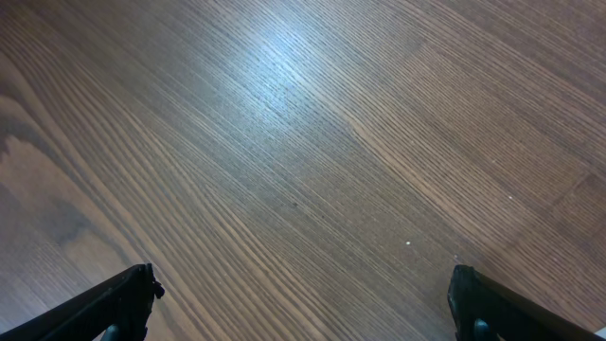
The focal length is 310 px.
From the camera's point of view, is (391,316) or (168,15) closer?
(391,316)

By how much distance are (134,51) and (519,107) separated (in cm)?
35.1

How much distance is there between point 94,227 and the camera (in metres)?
0.301

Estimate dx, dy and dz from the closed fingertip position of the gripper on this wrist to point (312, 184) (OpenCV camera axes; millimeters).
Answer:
(9, -23, 174)

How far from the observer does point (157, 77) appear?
11.63 inches

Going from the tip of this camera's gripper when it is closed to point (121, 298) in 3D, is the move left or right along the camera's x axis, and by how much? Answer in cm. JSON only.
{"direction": "left", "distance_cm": 4.6}

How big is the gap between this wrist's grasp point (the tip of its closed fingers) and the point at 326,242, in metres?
0.174

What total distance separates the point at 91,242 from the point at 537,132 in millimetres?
415

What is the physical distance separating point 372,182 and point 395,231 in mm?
45

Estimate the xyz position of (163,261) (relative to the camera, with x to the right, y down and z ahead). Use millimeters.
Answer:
(-133, 85, 288)

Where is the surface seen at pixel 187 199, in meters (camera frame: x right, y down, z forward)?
(-0.109, 0.026, 0.286)

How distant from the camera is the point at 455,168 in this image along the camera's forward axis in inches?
9.92

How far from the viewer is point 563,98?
24.2 cm

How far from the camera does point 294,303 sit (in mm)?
268

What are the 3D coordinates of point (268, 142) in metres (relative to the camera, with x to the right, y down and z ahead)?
(-0.032, -0.026, 0.276)

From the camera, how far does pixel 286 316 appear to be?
0.269m

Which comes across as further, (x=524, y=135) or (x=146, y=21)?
(x=146, y=21)

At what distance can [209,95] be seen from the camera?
0.286m

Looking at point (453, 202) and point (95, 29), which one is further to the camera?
point (95, 29)

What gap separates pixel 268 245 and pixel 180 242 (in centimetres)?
8.5

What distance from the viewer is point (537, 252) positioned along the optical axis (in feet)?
0.789

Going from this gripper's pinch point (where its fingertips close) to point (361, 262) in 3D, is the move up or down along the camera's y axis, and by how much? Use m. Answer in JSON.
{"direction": "down", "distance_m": 0.044}

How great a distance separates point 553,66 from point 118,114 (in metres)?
0.387

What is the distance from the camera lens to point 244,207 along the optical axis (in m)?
0.277

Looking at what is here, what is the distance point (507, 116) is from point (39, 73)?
0.449 meters
